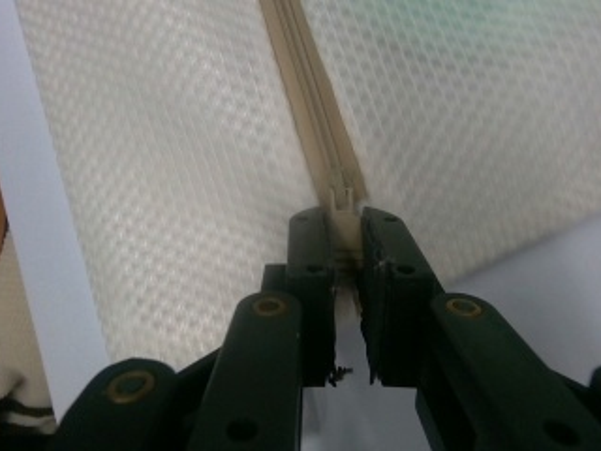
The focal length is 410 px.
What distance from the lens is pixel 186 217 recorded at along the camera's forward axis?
0.419 feet

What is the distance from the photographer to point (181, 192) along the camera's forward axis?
0.129 metres

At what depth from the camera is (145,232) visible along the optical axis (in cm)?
12.8

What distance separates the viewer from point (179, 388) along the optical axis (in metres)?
0.060

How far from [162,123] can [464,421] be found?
0.382 feet

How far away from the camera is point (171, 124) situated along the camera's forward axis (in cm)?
13.1

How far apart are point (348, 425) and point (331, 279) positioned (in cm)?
7.0

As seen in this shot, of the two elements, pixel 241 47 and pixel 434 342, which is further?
pixel 241 47

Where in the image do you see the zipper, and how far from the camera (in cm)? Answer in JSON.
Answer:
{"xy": [303, 93], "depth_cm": 12.7}

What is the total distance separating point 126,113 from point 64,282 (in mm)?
58

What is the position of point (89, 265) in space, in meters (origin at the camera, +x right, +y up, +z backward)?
(-0.067, -0.013, -0.129)

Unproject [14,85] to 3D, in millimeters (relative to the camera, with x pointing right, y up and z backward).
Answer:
(-97, 47, -137)

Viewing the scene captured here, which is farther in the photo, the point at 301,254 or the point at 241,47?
the point at 241,47

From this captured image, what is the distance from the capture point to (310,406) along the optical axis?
0.123 m

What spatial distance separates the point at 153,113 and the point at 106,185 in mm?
27

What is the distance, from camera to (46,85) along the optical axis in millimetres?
134

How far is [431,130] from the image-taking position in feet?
0.417
